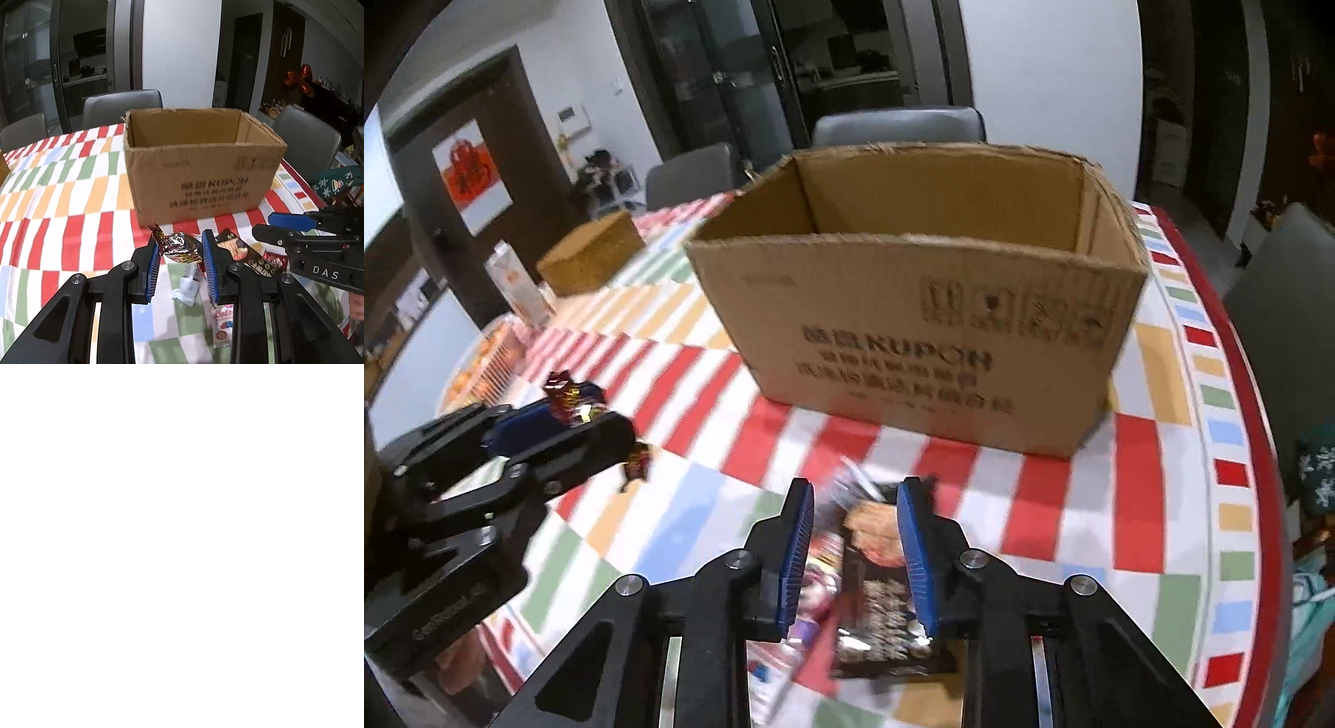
**Question:** need distance the crinkled silver-and-red foil candy @ (x=181, y=248) to the open brown cardboard box @ (x=201, y=173)
Use cm. Round it. Tell me briefly.
**Answer:** Straight line: 13cm.

**Question:** What's the distance to the open brown cardboard box @ (x=201, y=173) from the camera position? Use cm. Round it. Tell me briefly.
**Answer:** Maybe 22cm.

**Question:** How far is pixel (x=229, y=266) from me, looking through this camera? Use cm. Round it. Answer in a sentence.
**Answer:** I'd estimate 8cm.

